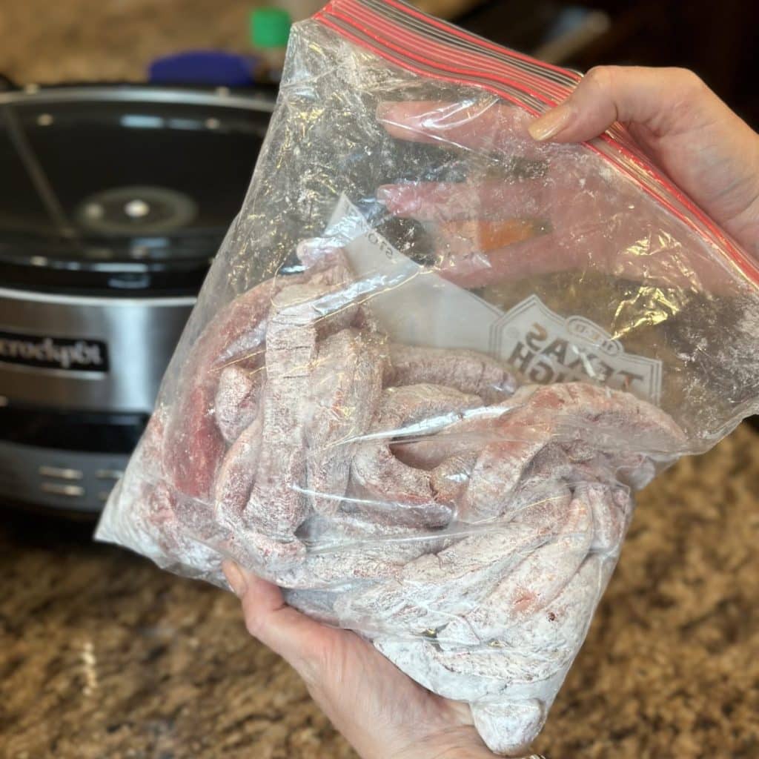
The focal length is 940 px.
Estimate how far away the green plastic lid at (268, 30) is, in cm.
127.3
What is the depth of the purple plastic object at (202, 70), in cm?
124.1
